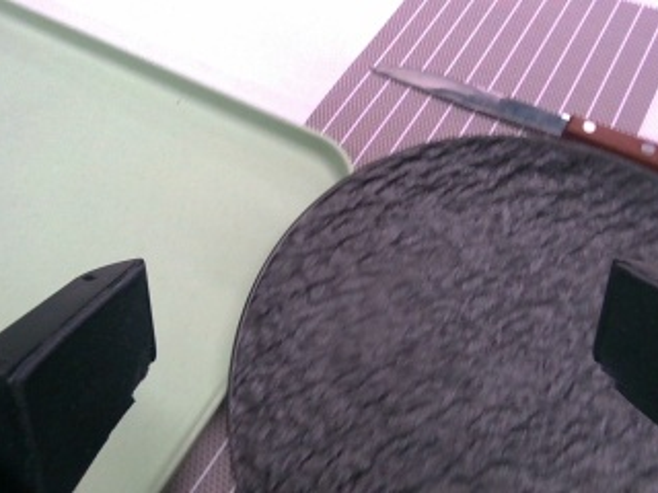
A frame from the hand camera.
Prompt: I want to know how far the wood-handled knife located at (597, 134) is from the camera. Answer in a sentence.
Response: That's 209 mm.

Prompt: distance from camera to the pale green tray located at (50, 173)? Answer in a sentence.
Response: Its depth is about 239 mm.

Prompt: distance between the wood-handled knife located at (597, 134) and the pale green tray located at (50, 173)? Tell me briefly.
Response: Approximately 279 mm.

Prompt: Distance of the surface at (223, 442) from the lens? Answer in a sentence.
Response: The depth is 174 mm.

